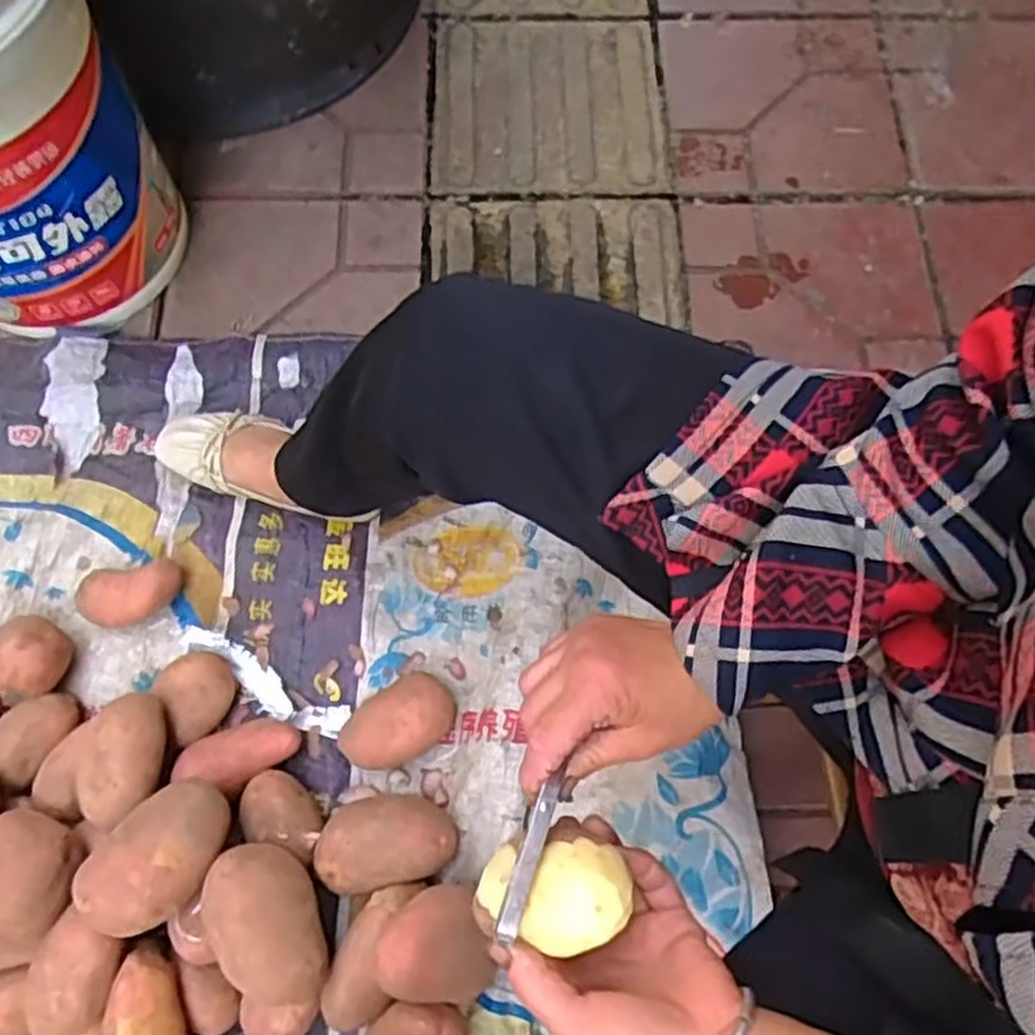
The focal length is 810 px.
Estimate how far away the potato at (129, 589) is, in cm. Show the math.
Endpoints: (76, 604), (183, 584)
Physical span ≈ 10.6 cm
Span in the image = √((183 − 76)² + (604 − 584)²) = 109 px
Distance from the camera = focal length × physical span / span in the image = 810 × 10.6 / 109 = 78.8 cm
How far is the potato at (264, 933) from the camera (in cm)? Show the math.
Endpoints: (264, 843), (264, 1003)
Physical span ≈ 13.0 cm
Span in the image = 1003 − 843 = 160 px
Distance from the camera = focal length × physical span / span in the image = 810 × 13.0 / 160 = 65.8 cm
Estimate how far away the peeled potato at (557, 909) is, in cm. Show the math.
Endpoints: (475, 896), (633, 896)
Physical span ≈ 7.9 cm
Span in the image = 633 − 475 = 158 px
Distance from the camera = focal length × physical span / span in the image = 810 × 7.9 / 158 = 40.5 cm
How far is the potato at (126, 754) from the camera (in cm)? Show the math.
Endpoints: (136, 693), (104, 831)
Physical span ≈ 12.3 cm
Span in the image = √((136 − 104)² + (831 − 693)²) = 142 px
Distance from the camera = focal length × physical span / span in the image = 810 × 12.3 / 142 = 70.2 cm
